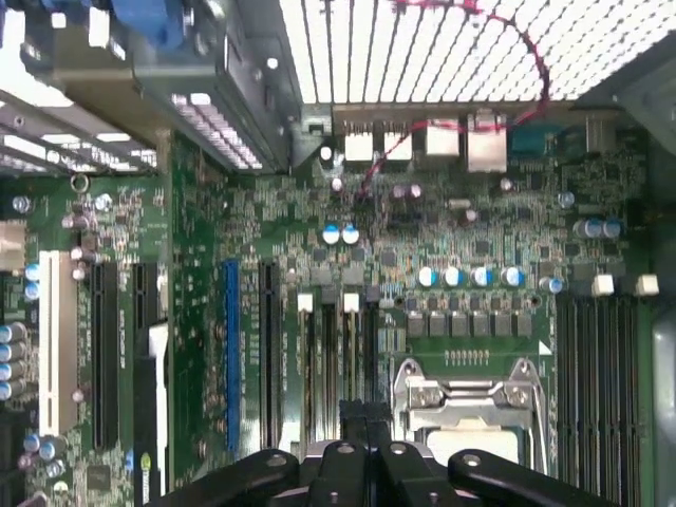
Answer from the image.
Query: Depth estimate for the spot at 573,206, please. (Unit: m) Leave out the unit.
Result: 0.205
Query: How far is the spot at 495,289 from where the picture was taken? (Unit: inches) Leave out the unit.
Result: 8.0
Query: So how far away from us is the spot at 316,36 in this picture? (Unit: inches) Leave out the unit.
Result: 4.7
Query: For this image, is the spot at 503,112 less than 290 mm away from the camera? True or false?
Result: True
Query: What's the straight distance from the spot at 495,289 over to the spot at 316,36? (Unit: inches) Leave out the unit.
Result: 5.6
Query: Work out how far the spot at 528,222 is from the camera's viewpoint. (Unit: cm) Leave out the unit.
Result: 20.5
